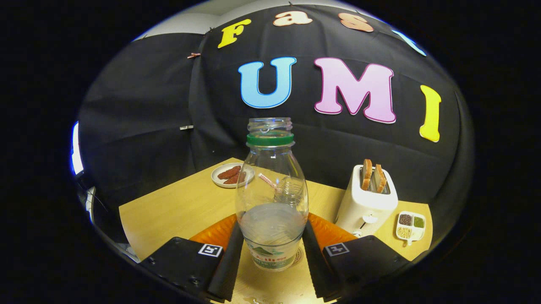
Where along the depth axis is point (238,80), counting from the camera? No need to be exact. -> 25 inches from the camera.
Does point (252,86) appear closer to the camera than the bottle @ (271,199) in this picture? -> Nope
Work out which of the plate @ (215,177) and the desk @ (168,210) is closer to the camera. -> the desk
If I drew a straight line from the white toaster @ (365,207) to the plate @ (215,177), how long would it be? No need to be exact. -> It's about 23 inches.
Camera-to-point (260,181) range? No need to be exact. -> 4 inches from the camera.
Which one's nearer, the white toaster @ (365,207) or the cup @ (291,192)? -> The nearer one is the cup.
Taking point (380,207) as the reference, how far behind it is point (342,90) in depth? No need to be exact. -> About 9 inches further away.
